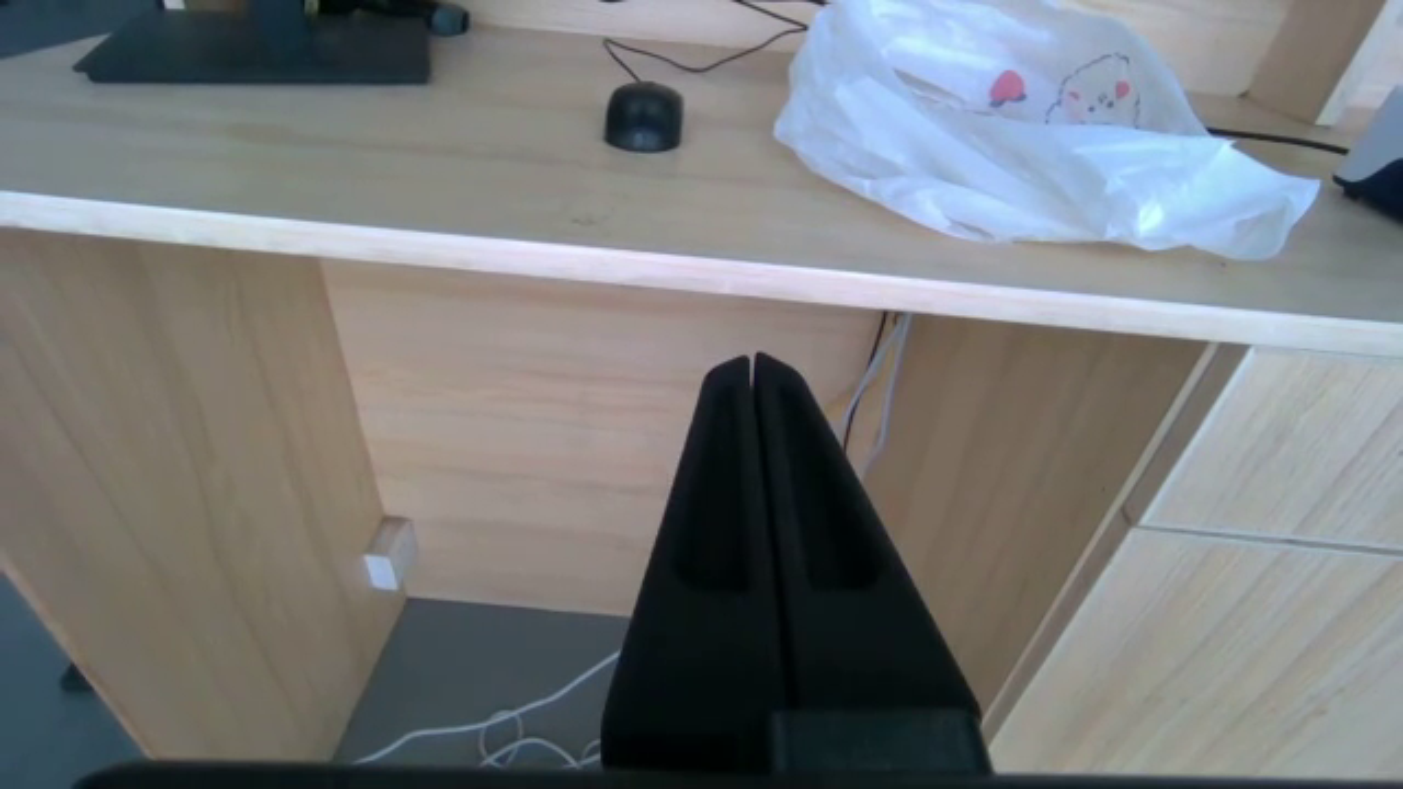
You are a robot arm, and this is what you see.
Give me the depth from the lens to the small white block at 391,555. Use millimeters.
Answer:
About 1122 mm from the camera.
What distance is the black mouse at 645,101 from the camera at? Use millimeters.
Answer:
The black mouse at 645,101 sits about 462 mm away.
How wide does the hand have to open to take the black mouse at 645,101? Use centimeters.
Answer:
I'd estimate 4.8 cm.
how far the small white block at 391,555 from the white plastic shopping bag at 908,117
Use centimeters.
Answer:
My estimate is 102.9 cm.
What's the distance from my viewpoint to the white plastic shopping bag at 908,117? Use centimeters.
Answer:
About 38.4 cm.
